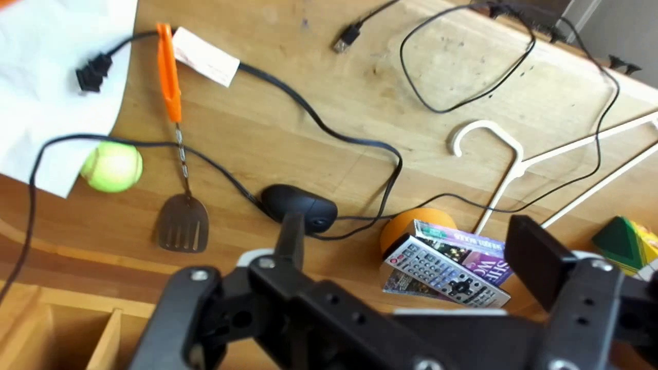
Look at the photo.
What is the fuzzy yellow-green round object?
A tennis ball
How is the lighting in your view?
Bright, with some glare
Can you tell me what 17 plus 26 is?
17 plus 26 is 43.
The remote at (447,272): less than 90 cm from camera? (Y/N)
Y
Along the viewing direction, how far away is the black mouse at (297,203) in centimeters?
The scene depth at the black mouse at (297,203) is 49.9 cm.
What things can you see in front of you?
I can see a spatula, a ball, a computer mouse, some cables, a remote control, a white hanger and some paper on a wooden surface.
